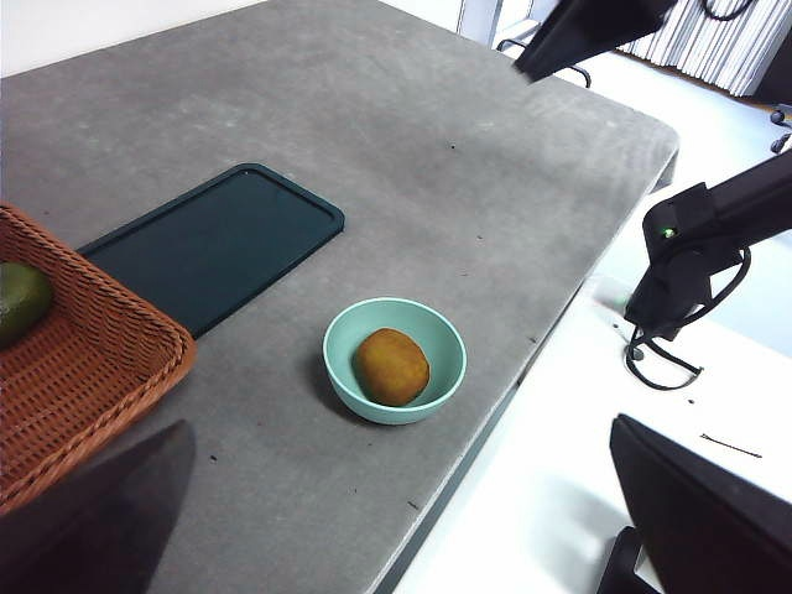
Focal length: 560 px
Prompt: After exchanging the two side halves of this picture, would the left half contain the part of the brown wicker basket at column 74, row 359?
Options: yes | no
Response: no

Prompt: If the gripper is at the image centre, which way, right or left, must it move in the image to reach the brown wicker basket at column 74, row 359?
Options: left | right
Response: left

